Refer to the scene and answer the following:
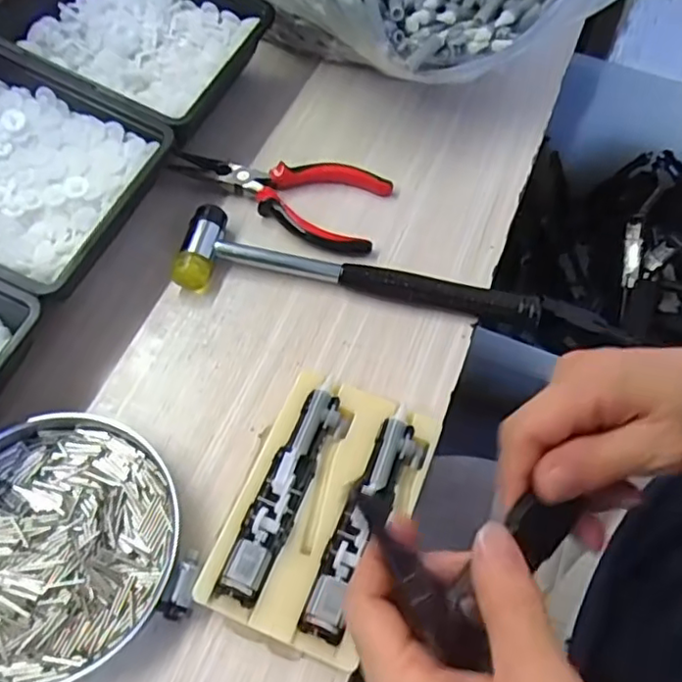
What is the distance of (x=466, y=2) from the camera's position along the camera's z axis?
445mm

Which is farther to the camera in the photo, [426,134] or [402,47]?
[426,134]

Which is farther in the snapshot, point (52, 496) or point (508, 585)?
point (52, 496)

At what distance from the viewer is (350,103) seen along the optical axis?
0.491m

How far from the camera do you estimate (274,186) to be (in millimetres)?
447

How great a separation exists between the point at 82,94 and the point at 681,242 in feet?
1.957

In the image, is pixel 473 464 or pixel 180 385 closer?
pixel 180 385

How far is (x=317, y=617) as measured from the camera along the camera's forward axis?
0.297m

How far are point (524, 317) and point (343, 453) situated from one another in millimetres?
152

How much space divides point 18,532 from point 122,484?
5.8cm

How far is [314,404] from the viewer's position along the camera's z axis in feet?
1.150

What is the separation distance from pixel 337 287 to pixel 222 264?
0.078 meters

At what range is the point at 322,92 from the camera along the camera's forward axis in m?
0.494

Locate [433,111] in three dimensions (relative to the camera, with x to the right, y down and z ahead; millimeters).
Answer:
(72, -179, 484)

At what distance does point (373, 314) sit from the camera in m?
0.413

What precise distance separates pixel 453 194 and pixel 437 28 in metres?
0.113

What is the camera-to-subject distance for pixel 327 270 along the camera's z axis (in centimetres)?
41.2

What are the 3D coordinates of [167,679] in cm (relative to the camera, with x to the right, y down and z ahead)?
(-8.8, 17.0, 31.2)

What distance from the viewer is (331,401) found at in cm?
35.7

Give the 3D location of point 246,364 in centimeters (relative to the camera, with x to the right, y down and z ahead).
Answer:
(-6.0, 1.5, 39.1)

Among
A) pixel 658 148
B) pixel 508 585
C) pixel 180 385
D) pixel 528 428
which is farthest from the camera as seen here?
pixel 658 148

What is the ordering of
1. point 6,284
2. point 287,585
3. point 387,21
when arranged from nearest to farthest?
point 287,585 → point 6,284 → point 387,21

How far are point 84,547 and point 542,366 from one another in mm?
341
